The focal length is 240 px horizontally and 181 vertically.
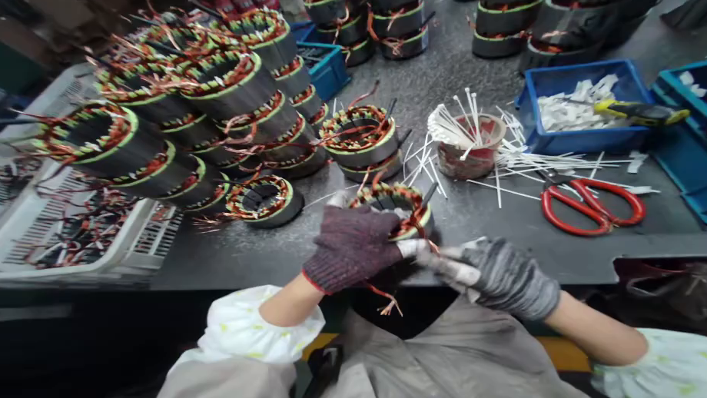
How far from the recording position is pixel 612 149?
361mm

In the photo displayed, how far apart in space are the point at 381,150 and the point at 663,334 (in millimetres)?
440

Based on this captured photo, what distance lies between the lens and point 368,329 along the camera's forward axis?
44.3 centimetres

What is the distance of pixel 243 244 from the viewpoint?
0.442 m

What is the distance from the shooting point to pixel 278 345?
0.232m

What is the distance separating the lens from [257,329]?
0.787 feet

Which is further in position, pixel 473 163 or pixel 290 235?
pixel 290 235

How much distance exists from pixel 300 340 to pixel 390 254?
0.161 meters

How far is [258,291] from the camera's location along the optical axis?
0.306 m

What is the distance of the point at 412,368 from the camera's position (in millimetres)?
274

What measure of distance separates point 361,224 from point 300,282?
0.104 m

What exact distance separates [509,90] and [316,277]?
1.942ft

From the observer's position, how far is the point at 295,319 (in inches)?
9.58

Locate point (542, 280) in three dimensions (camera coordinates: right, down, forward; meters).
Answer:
(0.206, 0.117, 0.238)

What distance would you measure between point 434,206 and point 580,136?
244mm

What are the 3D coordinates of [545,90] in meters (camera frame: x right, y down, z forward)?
(0.359, -0.265, 0.468)

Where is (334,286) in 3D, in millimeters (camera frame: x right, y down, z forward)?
(-19, 117, 232)

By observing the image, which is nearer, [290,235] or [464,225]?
[464,225]

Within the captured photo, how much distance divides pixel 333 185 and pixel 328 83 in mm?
354

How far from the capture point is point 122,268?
0.527 m
